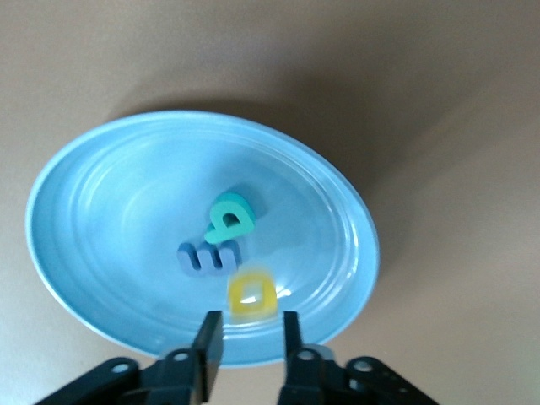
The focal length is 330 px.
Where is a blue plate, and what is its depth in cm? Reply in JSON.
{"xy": [101, 202], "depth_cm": 18.3}
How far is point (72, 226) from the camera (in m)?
0.187
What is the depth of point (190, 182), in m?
0.175
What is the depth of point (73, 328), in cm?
26.0
